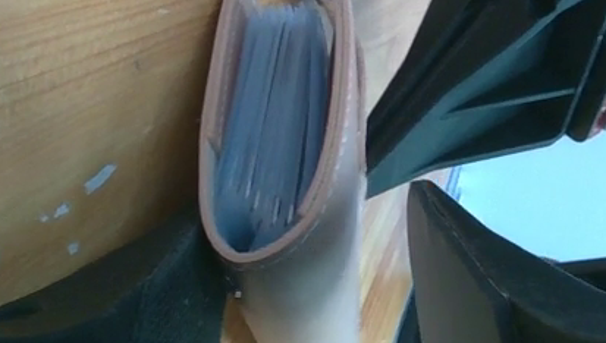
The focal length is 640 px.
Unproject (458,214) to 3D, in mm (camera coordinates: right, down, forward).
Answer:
(29, 8, 119)

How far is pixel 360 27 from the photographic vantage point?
0.922 ft

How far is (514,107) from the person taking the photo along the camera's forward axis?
0.724 feet

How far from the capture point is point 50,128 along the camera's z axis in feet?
0.340

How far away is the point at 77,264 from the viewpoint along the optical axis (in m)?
0.113

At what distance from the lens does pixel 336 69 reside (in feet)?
0.471

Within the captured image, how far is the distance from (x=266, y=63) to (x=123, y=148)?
4.3cm

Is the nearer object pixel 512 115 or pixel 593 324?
pixel 593 324

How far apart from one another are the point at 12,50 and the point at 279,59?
0.068 meters

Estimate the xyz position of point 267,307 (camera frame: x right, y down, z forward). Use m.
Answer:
(-0.008, 0.030, 0.144)

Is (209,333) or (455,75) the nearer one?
(209,333)

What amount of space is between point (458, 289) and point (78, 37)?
74mm

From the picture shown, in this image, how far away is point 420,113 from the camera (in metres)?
0.195

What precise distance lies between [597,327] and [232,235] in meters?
0.081

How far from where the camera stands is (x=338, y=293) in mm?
156

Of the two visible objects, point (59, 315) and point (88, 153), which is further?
point (88, 153)

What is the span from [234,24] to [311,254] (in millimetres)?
58

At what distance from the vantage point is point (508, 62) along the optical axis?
0.199 meters

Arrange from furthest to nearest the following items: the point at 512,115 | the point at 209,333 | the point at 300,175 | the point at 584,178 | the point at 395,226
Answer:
the point at 584,178 → the point at 395,226 → the point at 512,115 → the point at 300,175 → the point at 209,333

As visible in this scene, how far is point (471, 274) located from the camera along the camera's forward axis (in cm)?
8.9

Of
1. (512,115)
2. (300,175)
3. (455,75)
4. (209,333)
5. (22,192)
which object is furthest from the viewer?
(512,115)

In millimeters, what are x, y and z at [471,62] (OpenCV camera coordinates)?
(51, -33, 189)

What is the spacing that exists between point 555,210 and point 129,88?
721 mm
